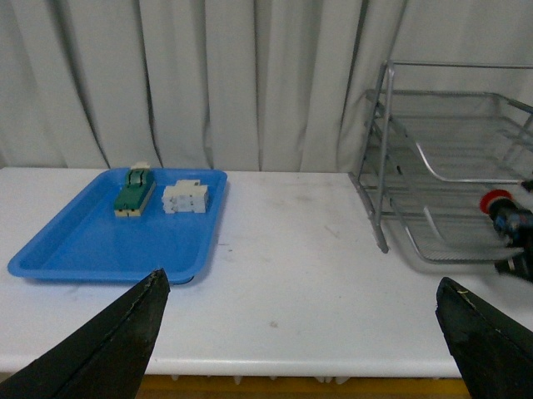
**Not the length, the width: how wide is the green-topped block near [134, 195]?
1: 5.1 centimeters
2: 10.9 centimeters
3: 23.2 centimeters**
1

**How far is the green-topped block near [134, 195] to the blue tray near [101, 241]?
1: 10.3 centimeters
2: 6.7 centimeters
3: 15.9 centimeters**
1

**Let's figure out how wide the white block near [187, 199] is.
1: 7.9 centimeters
2: 4.1 centimeters**
1

**Give the 3D distance separating the white block near [187, 199] and the button near [488, 199].
1: 75.5 centimeters
2: 46.2 centimeters**
2

